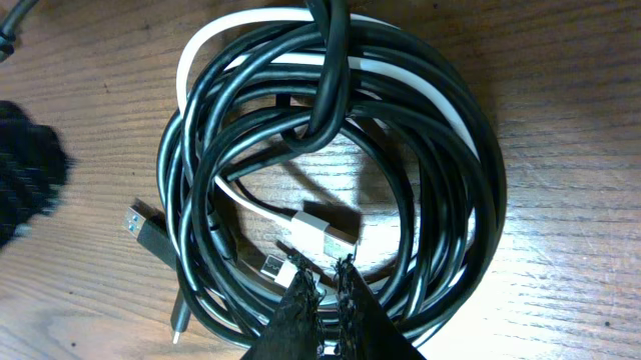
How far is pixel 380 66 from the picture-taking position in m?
0.079

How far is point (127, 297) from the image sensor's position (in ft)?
0.651

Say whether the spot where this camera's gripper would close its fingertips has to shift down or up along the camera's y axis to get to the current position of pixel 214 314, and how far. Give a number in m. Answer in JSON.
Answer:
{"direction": "down", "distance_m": 0.022}

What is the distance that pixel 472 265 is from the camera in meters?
0.089

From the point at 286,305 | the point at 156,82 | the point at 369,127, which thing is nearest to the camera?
the point at 286,305

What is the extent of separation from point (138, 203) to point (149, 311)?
0.078 m

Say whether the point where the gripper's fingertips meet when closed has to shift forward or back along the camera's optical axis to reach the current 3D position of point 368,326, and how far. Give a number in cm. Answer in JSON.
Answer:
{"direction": "back", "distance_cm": 3.5}

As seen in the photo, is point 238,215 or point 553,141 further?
point 238,215

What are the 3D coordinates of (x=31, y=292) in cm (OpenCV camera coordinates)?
(-22.1, 8.8, 24.9)

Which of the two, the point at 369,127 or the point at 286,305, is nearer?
the point at 286,305

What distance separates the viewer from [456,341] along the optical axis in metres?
0.122

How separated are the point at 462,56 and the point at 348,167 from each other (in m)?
0.048

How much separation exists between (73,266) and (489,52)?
0.255m

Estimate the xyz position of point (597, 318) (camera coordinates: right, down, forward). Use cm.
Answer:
(8.7, 4.4, 10.0)

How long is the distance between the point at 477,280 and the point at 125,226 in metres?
0.167

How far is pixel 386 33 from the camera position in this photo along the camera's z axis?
0.078 metres

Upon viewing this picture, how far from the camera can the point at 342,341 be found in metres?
0.064

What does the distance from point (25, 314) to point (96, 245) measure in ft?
0.519

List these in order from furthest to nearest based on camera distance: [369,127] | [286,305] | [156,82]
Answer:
[156,82], [369,127], [286,305]

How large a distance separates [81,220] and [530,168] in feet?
0.718

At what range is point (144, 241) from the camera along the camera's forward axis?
15.9 centimetres

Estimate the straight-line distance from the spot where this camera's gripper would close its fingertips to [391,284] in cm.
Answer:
2.6

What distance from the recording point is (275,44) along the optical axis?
3.32 inches

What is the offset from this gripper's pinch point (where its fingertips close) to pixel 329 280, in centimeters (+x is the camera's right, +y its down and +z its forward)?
(0.5, 0.6, 3.5)

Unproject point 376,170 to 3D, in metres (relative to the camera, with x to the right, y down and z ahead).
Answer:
(0.020, -0.003, 0.109)

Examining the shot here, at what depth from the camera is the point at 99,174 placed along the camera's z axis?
16.3 centimetres
